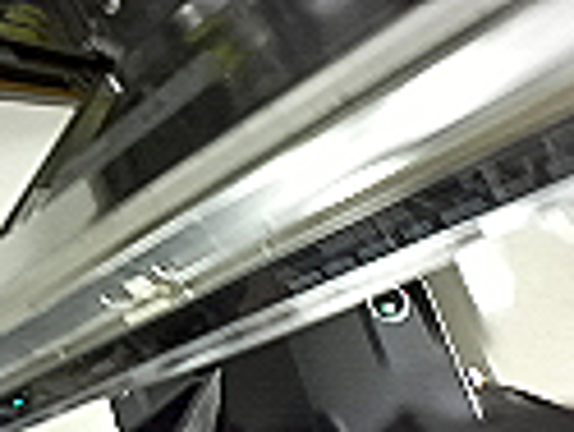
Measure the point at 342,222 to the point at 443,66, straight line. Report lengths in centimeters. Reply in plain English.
The direct distance between the point at 342,222 and the point at 443,66 works out to 8.3 centimeters.
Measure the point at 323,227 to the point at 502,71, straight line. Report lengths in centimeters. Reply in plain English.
The direct distance between the point at 323,227 and the point at 502,71 works out to 10.2 centimeters.
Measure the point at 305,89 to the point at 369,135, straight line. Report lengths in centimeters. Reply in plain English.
The direct distance between the point at 305,89 and the point at 369,135 works out to 3.6 centimeters.
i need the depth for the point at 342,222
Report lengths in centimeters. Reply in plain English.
Seen from the camera, the point at 342,222 lies at a depth of 20.5 centimeters.
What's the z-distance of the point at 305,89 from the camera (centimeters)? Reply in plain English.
Seen from the camera, the point at 305,89 lies at a depth of 18.7 centimeters.
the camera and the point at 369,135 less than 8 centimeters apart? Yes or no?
no
